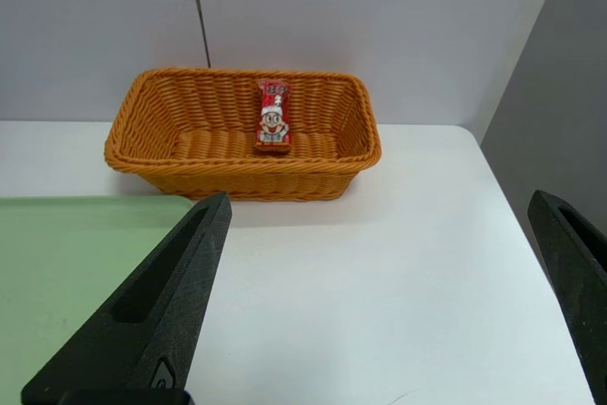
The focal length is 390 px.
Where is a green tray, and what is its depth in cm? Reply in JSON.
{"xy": [49, 251], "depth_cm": 41.3}
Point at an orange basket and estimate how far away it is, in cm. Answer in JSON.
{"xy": [181, 138], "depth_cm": 53.7}
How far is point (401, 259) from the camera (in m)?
0.452
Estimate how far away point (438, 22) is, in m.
0.503
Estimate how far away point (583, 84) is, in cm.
66.0
